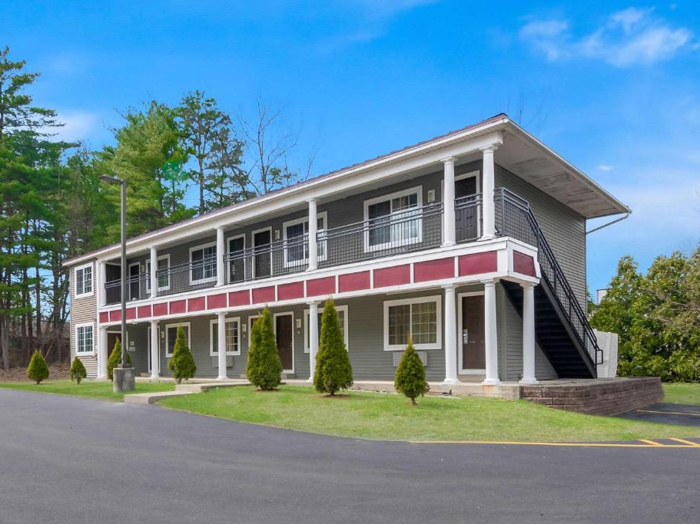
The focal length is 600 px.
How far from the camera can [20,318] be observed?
43.9 metres

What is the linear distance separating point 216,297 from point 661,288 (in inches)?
709

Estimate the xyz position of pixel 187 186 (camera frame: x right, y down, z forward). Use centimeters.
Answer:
(-1136, -533, 4216)

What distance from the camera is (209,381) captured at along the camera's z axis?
20266 millimetres

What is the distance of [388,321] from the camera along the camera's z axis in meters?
18.2

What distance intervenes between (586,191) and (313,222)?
8.81 metres

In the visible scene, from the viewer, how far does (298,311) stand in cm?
2089

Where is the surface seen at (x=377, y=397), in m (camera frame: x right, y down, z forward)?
(0.66, 3.21, 14.19)

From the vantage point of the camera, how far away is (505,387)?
1366 centimetres

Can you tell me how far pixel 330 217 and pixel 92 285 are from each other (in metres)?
16.3

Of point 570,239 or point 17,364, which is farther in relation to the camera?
point 17,364

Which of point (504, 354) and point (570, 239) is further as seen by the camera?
point (570, 239)

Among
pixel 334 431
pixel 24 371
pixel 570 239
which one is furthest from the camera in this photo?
pixel 24 371

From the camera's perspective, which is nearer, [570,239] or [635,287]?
[570,239]

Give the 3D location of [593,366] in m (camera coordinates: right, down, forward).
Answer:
(7.30, 3.13, 17.84)

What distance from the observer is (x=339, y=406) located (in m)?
12.9

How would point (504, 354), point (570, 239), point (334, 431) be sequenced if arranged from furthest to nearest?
point (570, 239) → point (504, 354) → point (334, 431)

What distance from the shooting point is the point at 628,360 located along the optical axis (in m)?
25.0

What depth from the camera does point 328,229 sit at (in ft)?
65.4

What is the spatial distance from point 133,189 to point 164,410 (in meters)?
28.7

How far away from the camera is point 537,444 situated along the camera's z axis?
9.72 meters

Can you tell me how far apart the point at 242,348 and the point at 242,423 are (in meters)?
11.1

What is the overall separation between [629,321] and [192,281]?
18.8 meters
